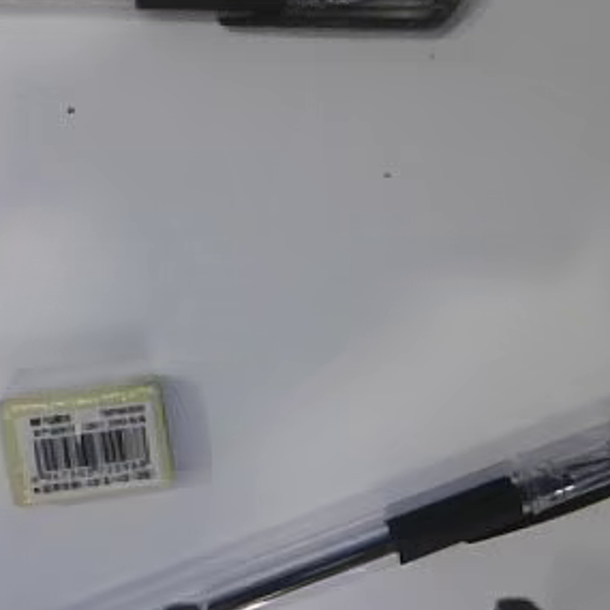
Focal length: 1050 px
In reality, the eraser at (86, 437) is 0.02 m wide.
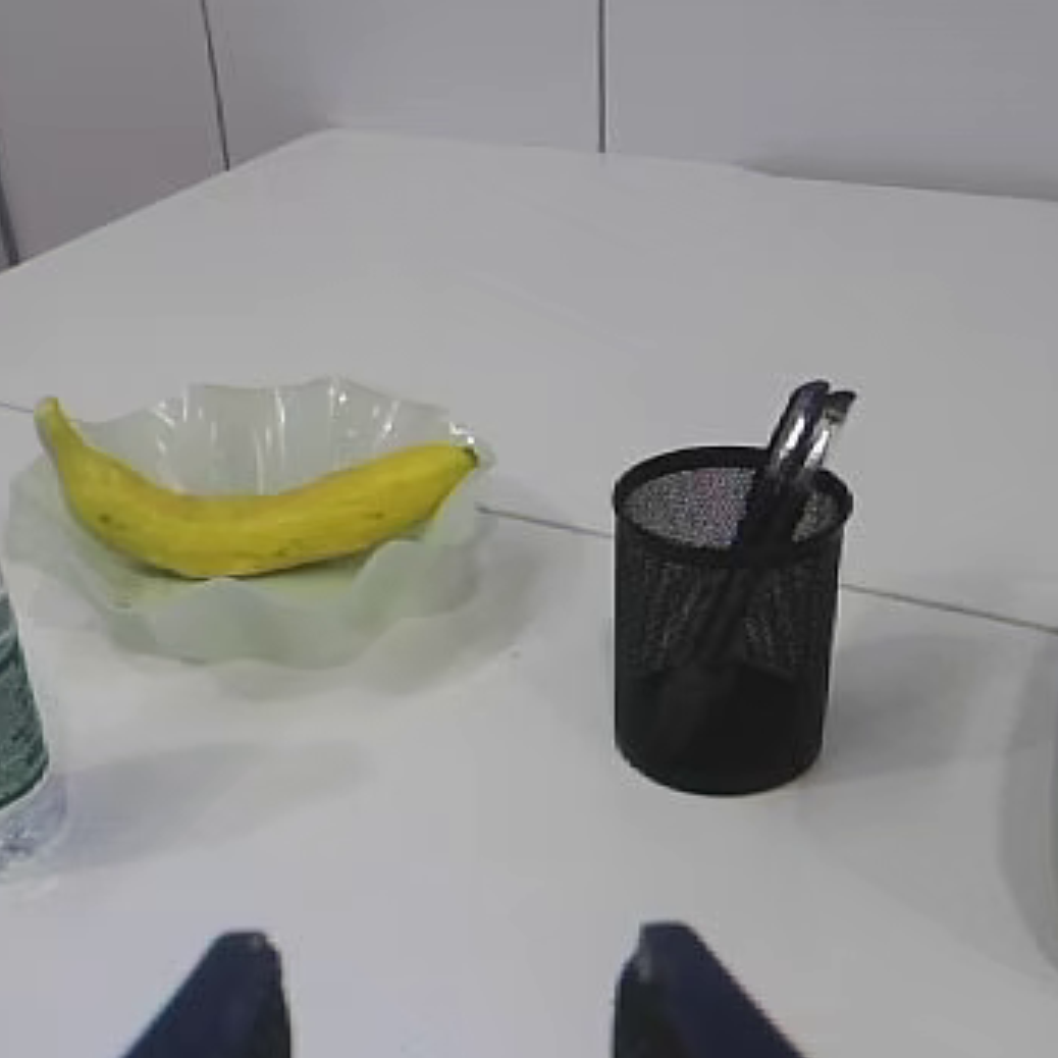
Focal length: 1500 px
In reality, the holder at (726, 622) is 0.08 m wide.
